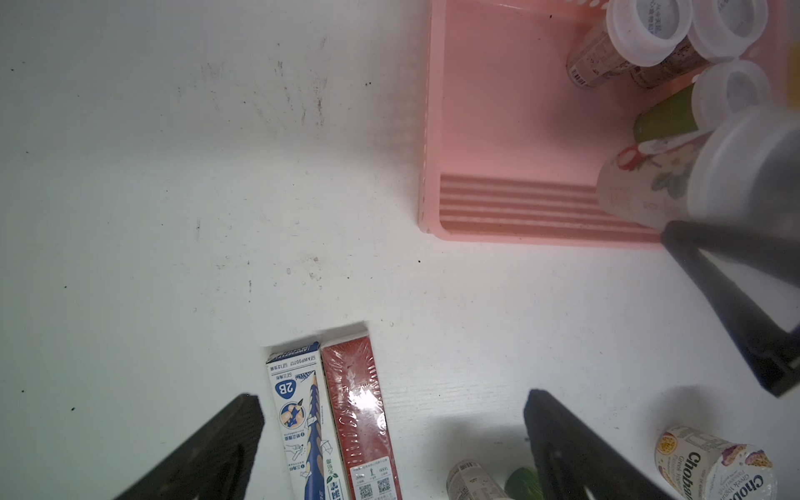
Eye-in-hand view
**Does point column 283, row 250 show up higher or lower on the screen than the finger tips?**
Higher

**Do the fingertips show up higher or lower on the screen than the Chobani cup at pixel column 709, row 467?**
Higher

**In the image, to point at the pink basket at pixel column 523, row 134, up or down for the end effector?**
Up

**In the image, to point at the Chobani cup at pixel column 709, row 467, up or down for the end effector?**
Down

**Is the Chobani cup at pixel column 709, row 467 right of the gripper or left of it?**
Right

